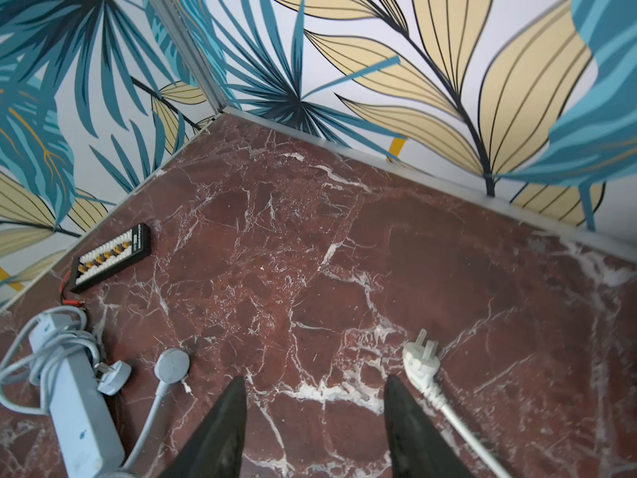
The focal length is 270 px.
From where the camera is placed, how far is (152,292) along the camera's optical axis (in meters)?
0.425

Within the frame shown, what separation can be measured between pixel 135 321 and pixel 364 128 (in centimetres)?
46.5

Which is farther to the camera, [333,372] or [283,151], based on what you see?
[283,151]

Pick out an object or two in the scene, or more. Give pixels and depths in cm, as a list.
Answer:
- black connector board (115, 256): 46.2 cm
- white plug (421, 363): 26.9 cm

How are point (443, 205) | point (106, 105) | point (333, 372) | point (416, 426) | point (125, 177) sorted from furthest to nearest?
point (125, 177) → point (106, 105) → point (443, 205) → point (333, 372) → point (416, 426)

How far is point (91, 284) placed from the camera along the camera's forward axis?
18.08 inches

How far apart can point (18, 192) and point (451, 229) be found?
773 millimetres

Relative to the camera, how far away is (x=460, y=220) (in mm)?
360

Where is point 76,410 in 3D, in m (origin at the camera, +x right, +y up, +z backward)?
(-0.287, -0.189, -0.313)

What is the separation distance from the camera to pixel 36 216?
53.8cm

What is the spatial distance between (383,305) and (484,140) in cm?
23.2

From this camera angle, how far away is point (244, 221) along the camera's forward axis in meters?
0.456

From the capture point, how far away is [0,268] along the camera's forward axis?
529mm

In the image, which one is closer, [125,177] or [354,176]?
[354,176]

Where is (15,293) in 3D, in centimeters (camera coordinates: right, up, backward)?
(-65.5, -11.0, -56.5)

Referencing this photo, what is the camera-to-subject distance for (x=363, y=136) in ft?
1.535

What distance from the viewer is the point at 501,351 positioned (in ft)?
0.907

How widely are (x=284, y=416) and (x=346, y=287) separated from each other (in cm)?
15.3
